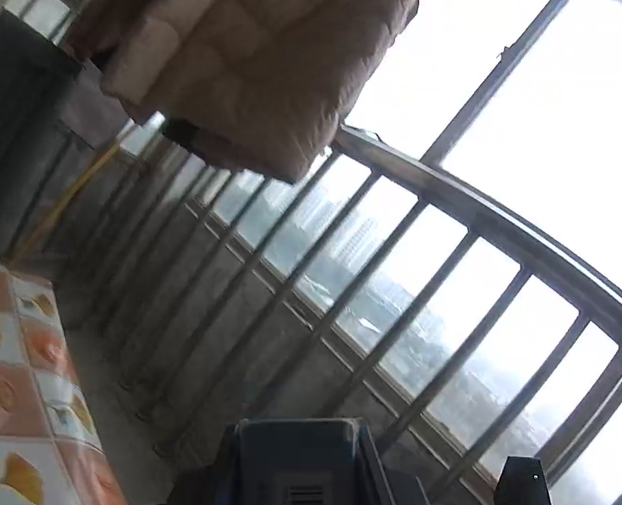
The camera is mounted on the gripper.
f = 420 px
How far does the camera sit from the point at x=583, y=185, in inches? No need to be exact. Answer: Around 37in
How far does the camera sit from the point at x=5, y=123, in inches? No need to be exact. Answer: Around 28in
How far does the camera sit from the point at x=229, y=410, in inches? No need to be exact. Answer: Around 40in
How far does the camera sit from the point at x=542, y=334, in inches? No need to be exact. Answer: Around 29in
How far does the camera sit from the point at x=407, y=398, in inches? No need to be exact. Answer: Around 33in
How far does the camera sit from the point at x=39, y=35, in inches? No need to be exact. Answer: Around 26in
